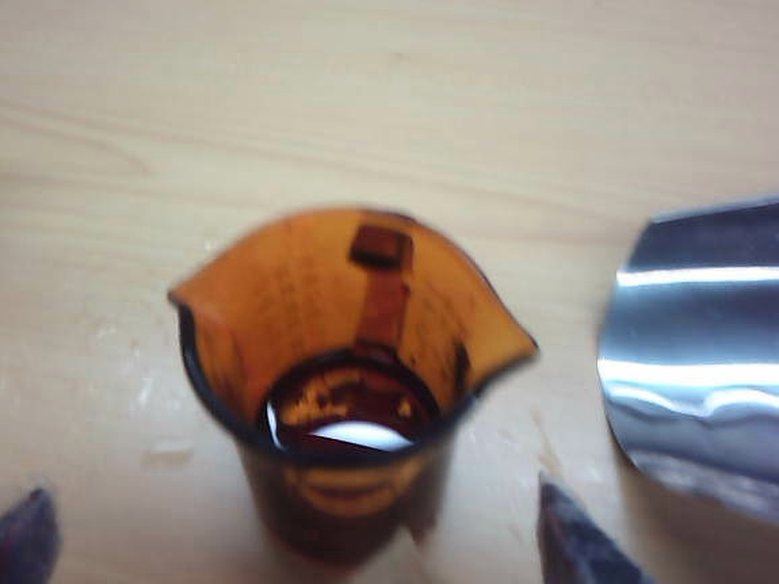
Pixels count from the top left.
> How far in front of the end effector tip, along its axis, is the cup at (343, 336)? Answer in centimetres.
6.7 cm in the pointing direction.
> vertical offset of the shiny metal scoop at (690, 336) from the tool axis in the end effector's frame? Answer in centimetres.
You'd move 2.7 cm down.
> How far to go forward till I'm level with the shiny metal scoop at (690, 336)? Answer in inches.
Close to 3.0 in.
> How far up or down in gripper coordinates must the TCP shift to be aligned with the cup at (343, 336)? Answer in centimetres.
Move 2.2 cm down.
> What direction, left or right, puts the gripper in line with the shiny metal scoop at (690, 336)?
Confirmed: right.
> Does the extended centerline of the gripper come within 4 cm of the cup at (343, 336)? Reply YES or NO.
YES
